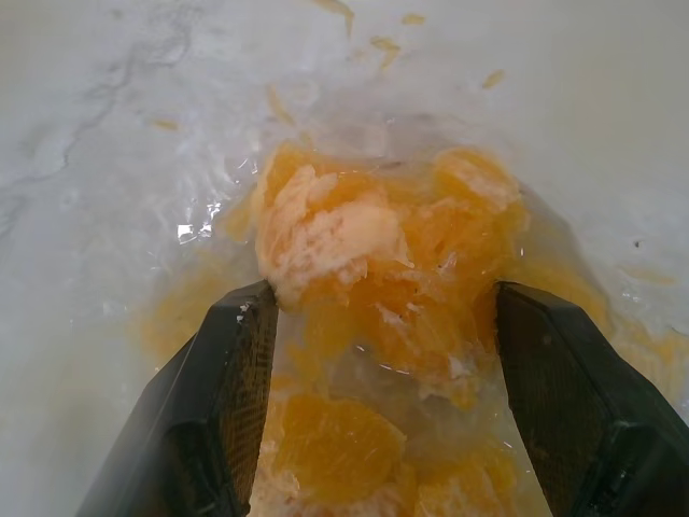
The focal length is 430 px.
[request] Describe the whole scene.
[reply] Two gripper fingers reach in from the bottom of the photo on either side of a wet, pulpy clump of peeled orange fruit. More fruit lies nearer the camera, and juice and small shreds are scattered over a pale surface with grey veins.
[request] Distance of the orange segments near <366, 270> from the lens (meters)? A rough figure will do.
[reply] 0.08 meters
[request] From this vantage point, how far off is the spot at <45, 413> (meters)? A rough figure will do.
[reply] 0.11 meters
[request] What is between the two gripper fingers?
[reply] Pieces of pulpy orange fruit are between the two gripper fingers.
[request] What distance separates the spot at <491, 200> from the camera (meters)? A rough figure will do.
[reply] 0.09 meters
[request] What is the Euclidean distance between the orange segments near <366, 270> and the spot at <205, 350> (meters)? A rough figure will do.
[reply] 0.03 meters
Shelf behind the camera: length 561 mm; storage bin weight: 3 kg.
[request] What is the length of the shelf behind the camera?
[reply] The shelf behind the camera is 561 mm long.
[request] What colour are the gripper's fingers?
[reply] The gripper's fingers are black.
